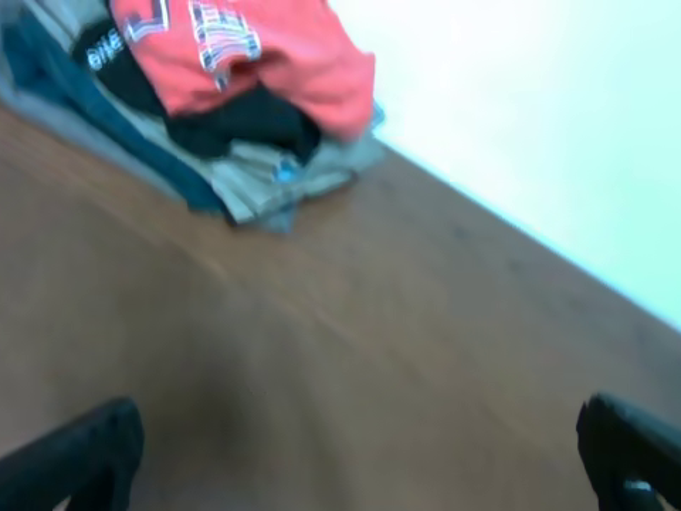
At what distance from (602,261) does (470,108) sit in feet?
1.05

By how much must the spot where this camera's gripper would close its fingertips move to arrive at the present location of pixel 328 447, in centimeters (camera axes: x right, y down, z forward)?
(-1.2, 10.1, 22.9)

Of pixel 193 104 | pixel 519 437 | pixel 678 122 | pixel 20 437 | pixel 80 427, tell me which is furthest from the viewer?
pixel 678 122

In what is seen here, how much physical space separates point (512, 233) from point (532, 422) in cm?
30.4

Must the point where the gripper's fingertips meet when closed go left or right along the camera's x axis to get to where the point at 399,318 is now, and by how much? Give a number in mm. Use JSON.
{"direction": "right", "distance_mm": 53}

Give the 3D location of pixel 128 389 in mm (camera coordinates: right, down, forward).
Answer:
(-131, 83, 289)

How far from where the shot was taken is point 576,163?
1.957 feet

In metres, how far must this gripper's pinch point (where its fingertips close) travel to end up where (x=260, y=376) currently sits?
0.25

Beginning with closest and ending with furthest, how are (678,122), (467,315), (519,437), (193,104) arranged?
1. (193,104)
2. (519,437)
3. (467,315)
4. (678,122)

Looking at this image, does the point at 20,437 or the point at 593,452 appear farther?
the point at 20,437

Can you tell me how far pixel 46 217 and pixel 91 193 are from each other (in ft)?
0.13

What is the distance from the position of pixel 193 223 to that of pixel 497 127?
0.41 metres

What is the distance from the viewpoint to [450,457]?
36.6cm

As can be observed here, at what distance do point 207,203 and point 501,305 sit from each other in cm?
34.5

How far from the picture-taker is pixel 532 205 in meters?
0.65

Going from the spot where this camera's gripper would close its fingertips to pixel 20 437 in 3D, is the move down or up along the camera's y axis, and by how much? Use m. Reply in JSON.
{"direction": "down", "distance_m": 0.063}

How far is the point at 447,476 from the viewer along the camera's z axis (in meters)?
0.35

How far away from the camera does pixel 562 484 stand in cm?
40.1

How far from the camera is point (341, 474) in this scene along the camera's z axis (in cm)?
31.6

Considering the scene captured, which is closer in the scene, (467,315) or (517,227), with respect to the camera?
(467,315)

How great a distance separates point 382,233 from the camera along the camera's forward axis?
20.11 inches

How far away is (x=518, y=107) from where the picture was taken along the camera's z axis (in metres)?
0.57

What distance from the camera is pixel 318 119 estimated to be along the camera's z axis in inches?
15.91

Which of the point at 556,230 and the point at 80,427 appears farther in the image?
the point at 556,230

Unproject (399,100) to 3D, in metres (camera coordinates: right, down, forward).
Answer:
(0.078, -0.205, 0.604)

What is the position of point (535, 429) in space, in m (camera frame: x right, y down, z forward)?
(0.187, 0.166, 0.429)

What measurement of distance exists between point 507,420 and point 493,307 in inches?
5.54
